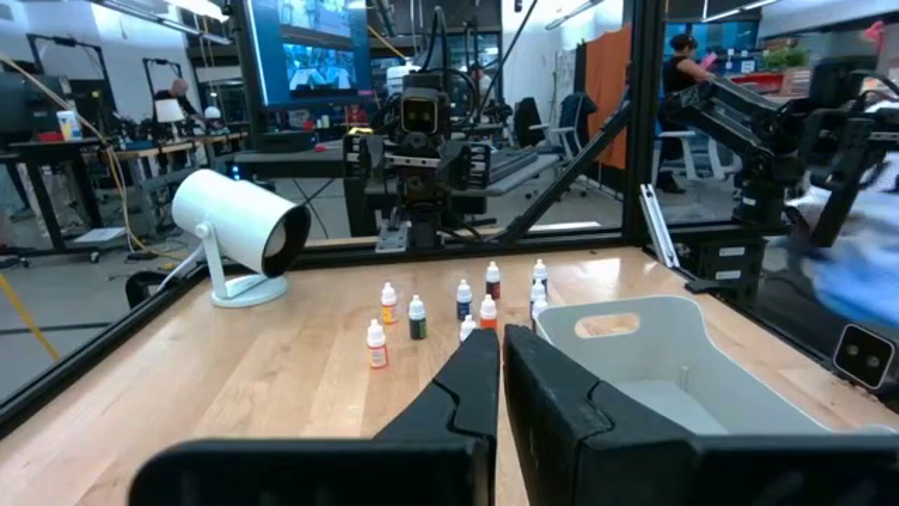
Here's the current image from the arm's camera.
For the fingers to line up with the tray located at x=660, y=350, the hand should shift 170mm to the right.
The along-axis distance from the fingertips to the tray located at x=660, y=350 works out to 248mm.
Aiming the end effector at the tray located at x=660, y=350 requires, in the camera image, a move down.
